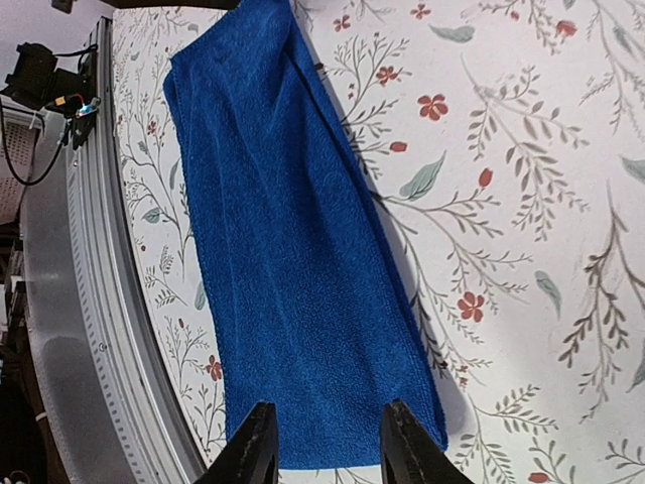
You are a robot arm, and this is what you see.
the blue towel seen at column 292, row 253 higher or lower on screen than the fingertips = higher
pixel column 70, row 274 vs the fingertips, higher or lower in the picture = higher
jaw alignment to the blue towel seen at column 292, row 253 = left by 0.018 m, up by 0.001 m
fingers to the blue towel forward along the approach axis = 0.103 m
